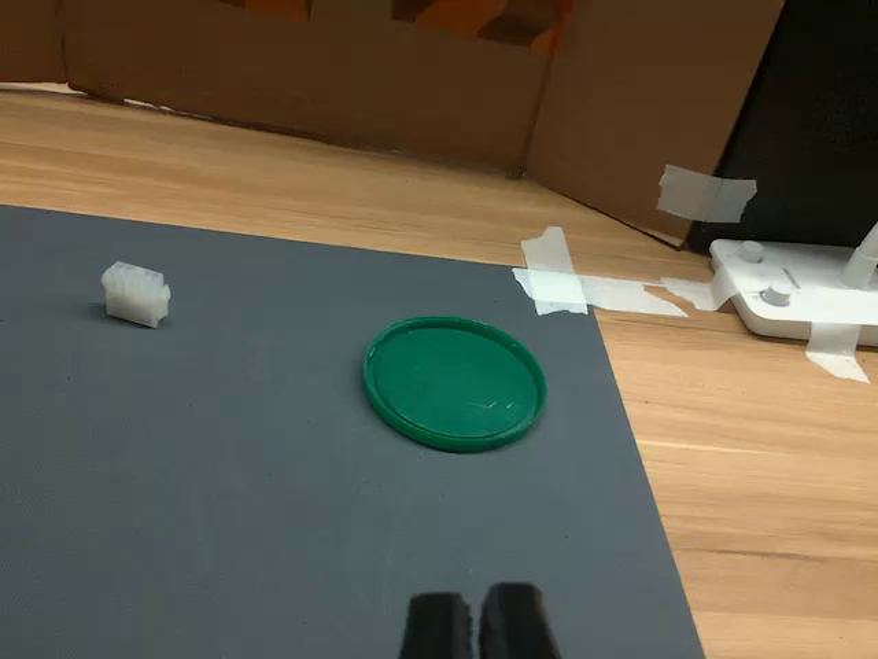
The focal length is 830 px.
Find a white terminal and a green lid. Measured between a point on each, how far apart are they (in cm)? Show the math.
White terminal: pixel (137, 294), depth ≈ 38.4 cm
Green lid: pixel (456, 382), depth ≈ 39.6 cm
Gap across the image ≈ 15.2 cm
Depth gap = 39.6 − 38.4 = 1.2 cm
Distance = √(gap across the image² + depth gap²) = √(15.2² + 1.2²) = 15.2 cm
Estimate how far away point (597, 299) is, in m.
0.483
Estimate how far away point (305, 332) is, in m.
0.409
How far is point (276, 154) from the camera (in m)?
0.551
